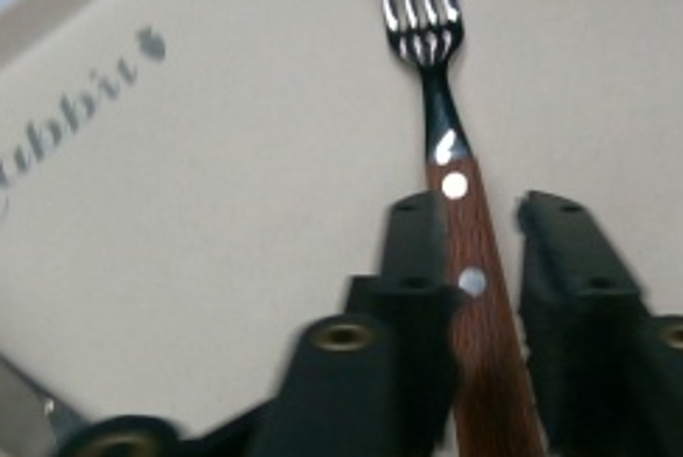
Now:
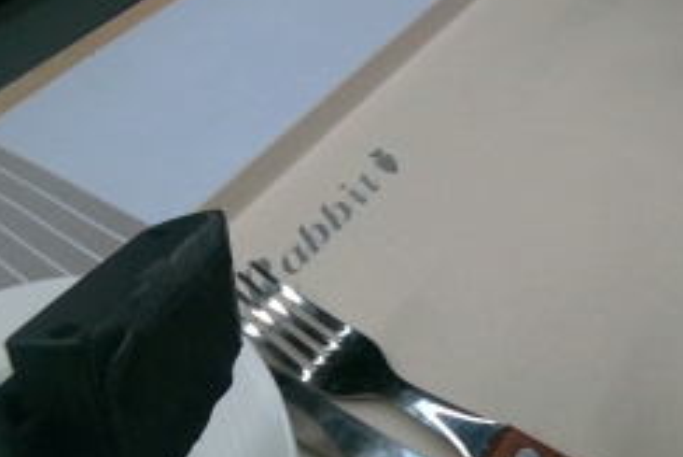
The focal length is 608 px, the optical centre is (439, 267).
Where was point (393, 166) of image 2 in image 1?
[160, 49]
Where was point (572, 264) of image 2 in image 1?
[348, 186]
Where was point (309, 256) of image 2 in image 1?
[30, 164]
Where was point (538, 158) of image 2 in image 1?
[337, 48]
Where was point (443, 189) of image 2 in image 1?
[214, 82]
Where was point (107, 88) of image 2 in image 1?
out of view
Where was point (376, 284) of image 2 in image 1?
[106, 203]
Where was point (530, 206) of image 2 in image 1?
[314, 108]
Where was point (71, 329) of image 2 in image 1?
on the gripper
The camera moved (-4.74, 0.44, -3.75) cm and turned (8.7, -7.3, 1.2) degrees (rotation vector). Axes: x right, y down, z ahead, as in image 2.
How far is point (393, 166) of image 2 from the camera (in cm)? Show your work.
Match in image 1: (160, 49)
Lens distortion: small
With the camera's turn undone = (160, 49) rotated by (-8.7, 7.3, -1.2) degrees = (255, 161)
Parallax in x = 255 − 393 = -138 px
Pixels from centre = 255 − 439 = -184 px
Depth = (focal length × move right − pixels from centre × move ahead) / parallax = (608 × (-4.74) − (-184) × (-3.75)) / (-138) = (-2881.92 − 690) / (-138) = -3571.92 / (-138) = 25.9 cm
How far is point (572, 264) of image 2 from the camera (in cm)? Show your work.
Match in image 1: (348, 186)
Lens distortion: small
With the camera's turn undone = (348, 186) rotated by (-8.7, 7.3, -1.2) degrees = (426, 280)
Parallax in x = 426 − 572 = -146 px
Pixels from centre = 426 − 439 = -13 px
Depth = (focal length × move right − pixels from centre × move ahead) / parallax = (608 × (-4.74) − (-13) × (-3.75)) / (-146) = (-2881.92 − 48.75) / (-146) = -2930.67 / (-146) = 20.1 cm
